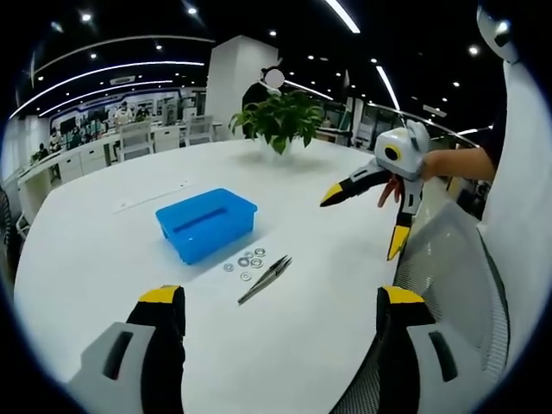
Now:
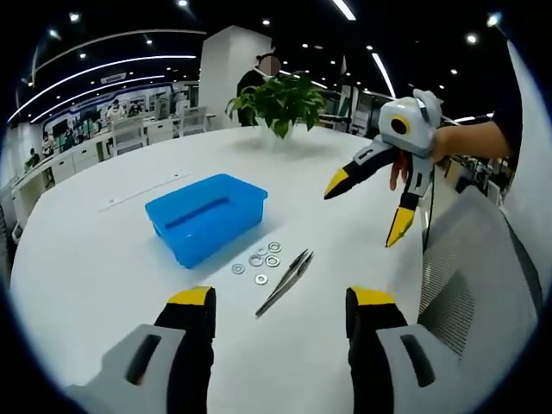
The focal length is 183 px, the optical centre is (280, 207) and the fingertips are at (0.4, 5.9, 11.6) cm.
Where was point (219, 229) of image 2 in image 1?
[216, 235]
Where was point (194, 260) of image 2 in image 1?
[194, 259]
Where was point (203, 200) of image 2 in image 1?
[205, 209]
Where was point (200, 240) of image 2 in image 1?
[201, 243]
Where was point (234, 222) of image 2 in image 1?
[229, 229]
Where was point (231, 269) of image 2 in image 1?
[223, 267]
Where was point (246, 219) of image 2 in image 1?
[238, 228]
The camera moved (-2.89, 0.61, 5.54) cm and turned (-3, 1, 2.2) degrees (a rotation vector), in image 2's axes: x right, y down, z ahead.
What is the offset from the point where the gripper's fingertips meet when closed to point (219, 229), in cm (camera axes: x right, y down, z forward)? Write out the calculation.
In image 1: (216, 235)
Lens distortion: small
With the camera's turn undone = (216, 235) rotated by (3, -1, -2.2) degrees = (214, 228)
Parallax in x = 214 - 219 = -5 px, too small to triangulate
Estimated depth: about 22.6 cm
Right of the camera: about -7.8 cm
Down from the camera: about 2.9 cm
Offset = (right, down, depth) - fingertips = (-7.8, 2.9, 22.6) - (0.4, 5.9, 11.6) = (-8.2, -3.0, 11.0) cm
Would closing now pinch that exact spot? no
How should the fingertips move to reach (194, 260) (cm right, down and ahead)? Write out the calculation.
In image 1: (194, 259)
Lens distortion: too large to triangulate
Estimated depth: about 20.8 cm
Right of the camera: about -10.9 cm
Down from the camera: about 6.8 cm
Offset = (right, down, depth) - fingertips = (-10.9, 6.8, 20.8) - (0.4, 5.9, 11.6) = (-11.3, 0.9, 9.2) cm
Would closing now pinch that exact spot? no
